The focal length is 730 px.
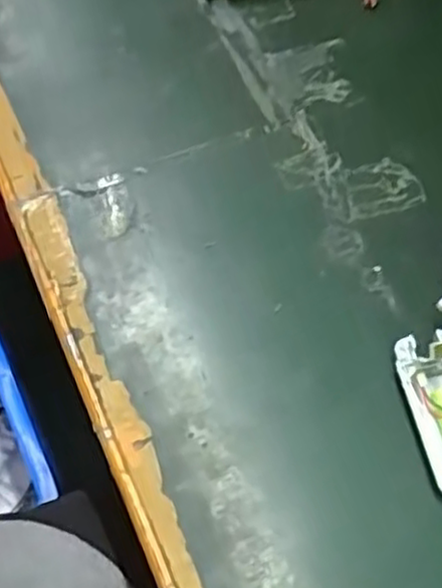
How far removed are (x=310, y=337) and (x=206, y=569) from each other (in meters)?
0.152

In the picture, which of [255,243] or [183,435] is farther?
[255,243]

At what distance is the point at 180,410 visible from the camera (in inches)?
17.00

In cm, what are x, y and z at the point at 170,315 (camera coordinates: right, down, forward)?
(-3.1, 1.4, 45.9)

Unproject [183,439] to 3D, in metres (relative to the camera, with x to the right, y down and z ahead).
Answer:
(-0.022, 0.085, 0.420)

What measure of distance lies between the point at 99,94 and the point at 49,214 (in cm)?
10.4

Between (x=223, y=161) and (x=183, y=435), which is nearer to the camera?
(x=183, y=435)

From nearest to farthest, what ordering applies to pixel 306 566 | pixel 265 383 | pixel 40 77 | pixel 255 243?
pixel 306 566, pixel 265 383, pixel 255 243, pixel 40 77

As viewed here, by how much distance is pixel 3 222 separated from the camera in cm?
112.2

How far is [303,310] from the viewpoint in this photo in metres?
0.463

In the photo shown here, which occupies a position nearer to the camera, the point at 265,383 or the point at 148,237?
the point at 265,383

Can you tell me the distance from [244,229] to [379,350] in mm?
123

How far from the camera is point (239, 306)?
0.464 meters

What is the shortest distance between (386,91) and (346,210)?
11.1 centimetres

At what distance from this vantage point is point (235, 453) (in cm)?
41.8

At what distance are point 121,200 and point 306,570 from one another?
26.7 cm

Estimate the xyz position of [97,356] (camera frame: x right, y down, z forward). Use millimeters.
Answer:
(-75, 39, 449)

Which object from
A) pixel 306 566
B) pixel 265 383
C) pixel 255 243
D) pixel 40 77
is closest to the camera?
pixel 306 566

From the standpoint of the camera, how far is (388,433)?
1.369ft

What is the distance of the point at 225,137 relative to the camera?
1.751 ft

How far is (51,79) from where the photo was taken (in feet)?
1.767

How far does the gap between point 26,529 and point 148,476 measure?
0.139m

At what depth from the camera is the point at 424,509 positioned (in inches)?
15.72
